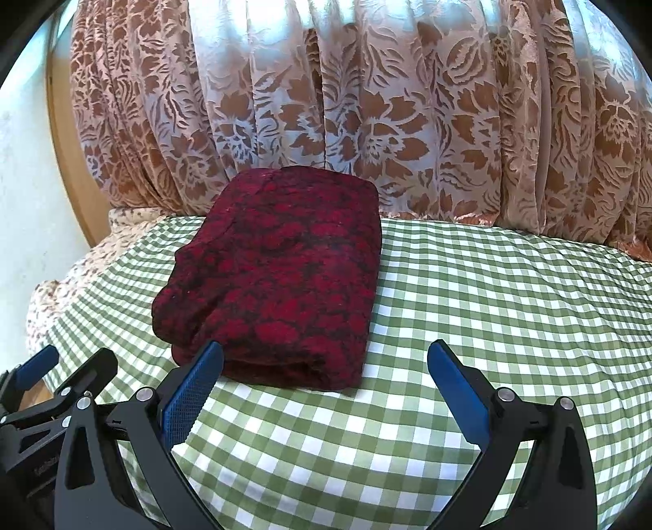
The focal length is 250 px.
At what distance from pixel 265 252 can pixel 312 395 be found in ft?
0.468

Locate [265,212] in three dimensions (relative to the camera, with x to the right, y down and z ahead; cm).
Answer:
(-6.3, -6.2, 25.0)

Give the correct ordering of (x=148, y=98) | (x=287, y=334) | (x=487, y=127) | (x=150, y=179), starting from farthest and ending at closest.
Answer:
(x=150, y=179), (x=148, y=98), (x=487, y=127), (x=287, y=334)

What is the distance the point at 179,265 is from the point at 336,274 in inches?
5.59

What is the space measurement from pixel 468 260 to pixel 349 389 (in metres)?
0.271

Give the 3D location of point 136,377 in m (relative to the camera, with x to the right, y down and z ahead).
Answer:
(-0.247, 0.137, 0.236)

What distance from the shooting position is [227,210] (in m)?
0.261

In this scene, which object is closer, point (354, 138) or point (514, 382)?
point (514, 382)

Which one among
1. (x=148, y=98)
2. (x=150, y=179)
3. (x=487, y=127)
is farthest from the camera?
(x=150, y=179)

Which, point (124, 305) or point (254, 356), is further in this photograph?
point (124, 305)

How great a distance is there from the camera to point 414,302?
29.9cm

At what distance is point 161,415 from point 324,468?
15.5 cm

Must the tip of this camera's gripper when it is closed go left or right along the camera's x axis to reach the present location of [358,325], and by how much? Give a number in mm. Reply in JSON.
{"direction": "right", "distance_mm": 25}

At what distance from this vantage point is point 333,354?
0.598 ft

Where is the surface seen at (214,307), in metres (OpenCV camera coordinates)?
(-0.097, 0.031, 0.200)

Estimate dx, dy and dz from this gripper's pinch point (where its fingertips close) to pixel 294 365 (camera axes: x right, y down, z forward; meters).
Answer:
(-0.028, 0.044, 0.076)

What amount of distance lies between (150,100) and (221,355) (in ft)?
2.030

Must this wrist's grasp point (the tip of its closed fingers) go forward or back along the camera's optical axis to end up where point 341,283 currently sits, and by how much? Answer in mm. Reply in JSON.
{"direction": "forward", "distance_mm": 85}

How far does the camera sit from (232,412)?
20.2 centimetres

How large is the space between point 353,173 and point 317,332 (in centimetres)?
39.8

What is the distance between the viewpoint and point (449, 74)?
0.285 metres

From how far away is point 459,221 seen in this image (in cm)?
47.4

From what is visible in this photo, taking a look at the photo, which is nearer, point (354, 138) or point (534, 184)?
point (534, 184)

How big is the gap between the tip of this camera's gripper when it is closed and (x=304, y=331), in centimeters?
6.0

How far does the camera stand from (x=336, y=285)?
0.212m

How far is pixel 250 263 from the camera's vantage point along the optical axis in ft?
0.760

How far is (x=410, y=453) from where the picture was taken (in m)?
0.156
